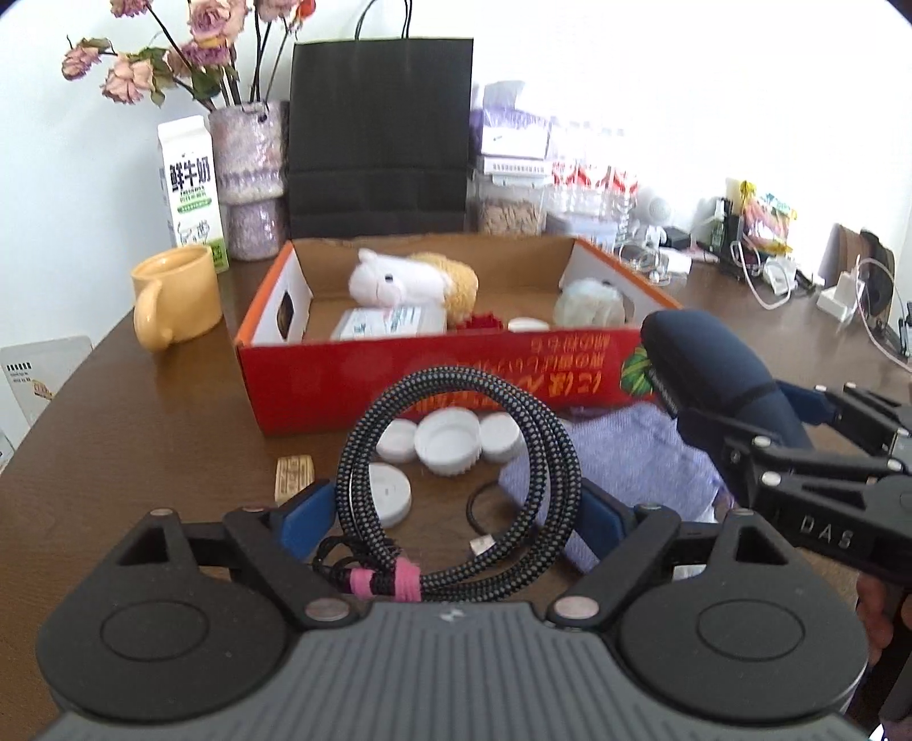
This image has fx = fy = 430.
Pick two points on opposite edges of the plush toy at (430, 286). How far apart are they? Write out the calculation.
Actual size ≈ 11.3 cm
Opposite edges: (354, 269), (475, 297)
Apparent size = √((475 - 354)² + (297 - 269)²) = 124 px
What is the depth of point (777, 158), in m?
0.67
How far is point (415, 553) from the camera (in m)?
0.20
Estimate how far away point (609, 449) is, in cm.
24.3
